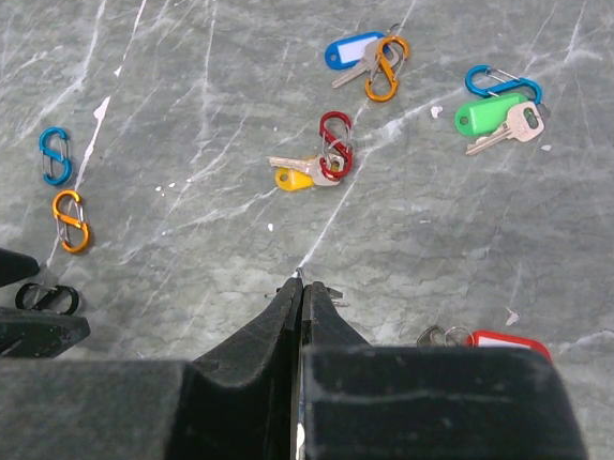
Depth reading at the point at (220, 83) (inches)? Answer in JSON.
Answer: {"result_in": 13.1}
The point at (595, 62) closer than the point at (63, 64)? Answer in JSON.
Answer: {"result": true}
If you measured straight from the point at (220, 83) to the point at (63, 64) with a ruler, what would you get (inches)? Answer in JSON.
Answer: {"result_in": 5.8}
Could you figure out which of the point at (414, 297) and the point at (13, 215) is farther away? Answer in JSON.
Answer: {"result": "point at (13, 215)"}
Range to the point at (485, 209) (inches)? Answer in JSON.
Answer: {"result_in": 10.6}
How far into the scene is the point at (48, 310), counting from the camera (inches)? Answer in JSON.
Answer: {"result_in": 12.1}
